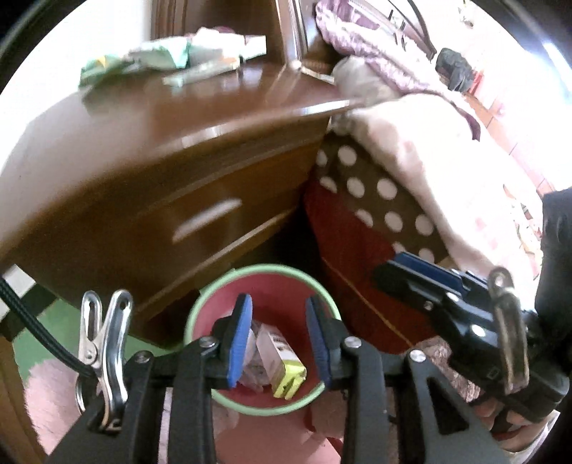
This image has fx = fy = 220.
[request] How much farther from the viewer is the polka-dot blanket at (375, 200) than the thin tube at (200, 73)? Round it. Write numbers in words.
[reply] eleven centimetres
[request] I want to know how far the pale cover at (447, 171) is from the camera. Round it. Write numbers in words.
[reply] twenty-two centimetres
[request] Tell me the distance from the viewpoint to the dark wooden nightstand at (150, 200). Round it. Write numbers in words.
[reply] sixteen centimetres
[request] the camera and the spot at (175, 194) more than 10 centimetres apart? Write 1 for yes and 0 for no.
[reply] 1
